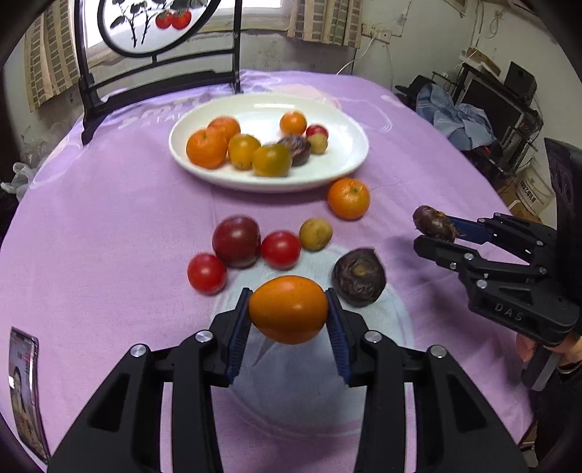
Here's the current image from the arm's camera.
(1) In a depth map coloured red for near and blue for far, would the orange near (x=287, y=309) be redder than the red tomato near (x=282, y=247)?
A. no
B. yes
Solution: B
(2) If the two objects were actually the same size, which would look bigger in the image, the red tomato near (x=282, y=247) or the orange near (x=287, y=309)?
A. the red tomato
B. the orange
Solution: B
